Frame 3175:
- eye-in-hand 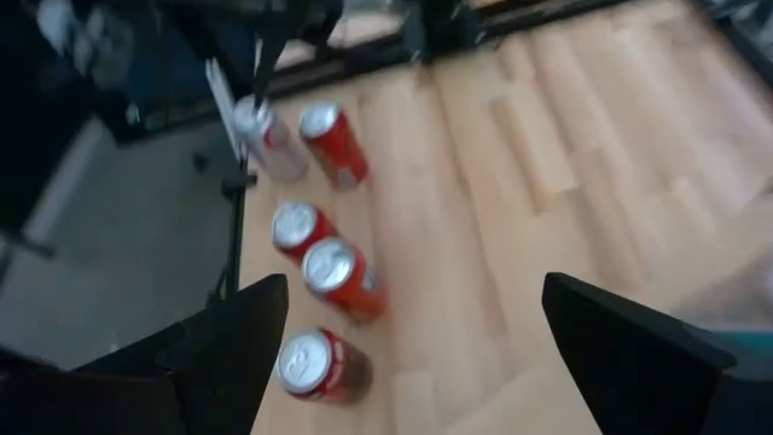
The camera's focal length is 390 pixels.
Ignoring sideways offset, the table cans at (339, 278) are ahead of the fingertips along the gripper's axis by 0.235 m.
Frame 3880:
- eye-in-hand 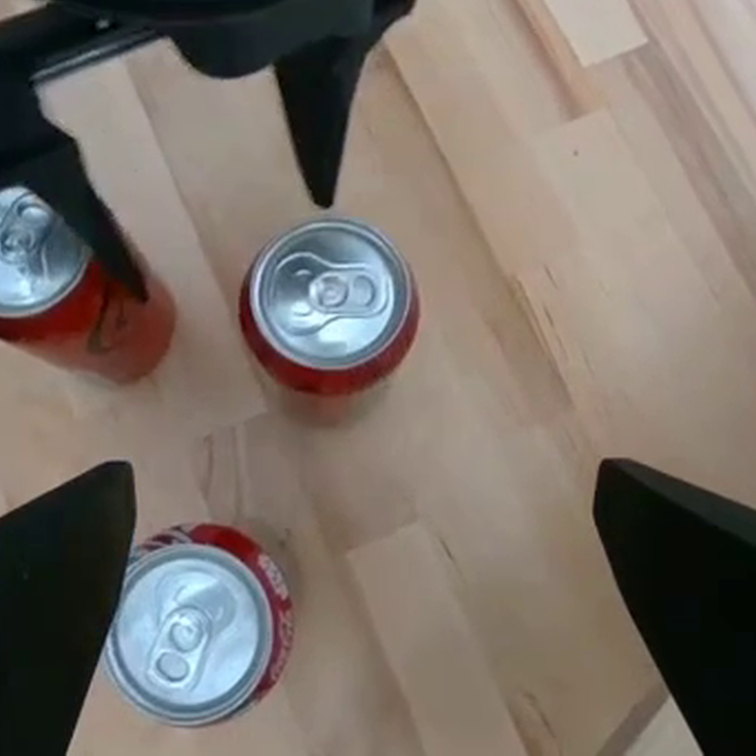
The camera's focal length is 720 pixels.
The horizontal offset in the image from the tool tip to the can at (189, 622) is 0.047 m left.
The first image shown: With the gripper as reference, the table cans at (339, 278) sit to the left.
